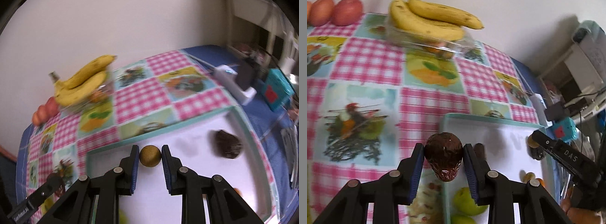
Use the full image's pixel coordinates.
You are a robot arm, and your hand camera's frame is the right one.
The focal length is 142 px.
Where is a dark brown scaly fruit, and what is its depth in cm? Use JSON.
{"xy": [443, 154], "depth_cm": 10.2}
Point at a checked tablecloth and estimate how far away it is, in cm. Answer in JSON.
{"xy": [363, 67], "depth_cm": 19.6}
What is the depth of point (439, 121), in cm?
21.1
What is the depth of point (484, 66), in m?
0.350
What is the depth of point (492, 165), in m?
0.210
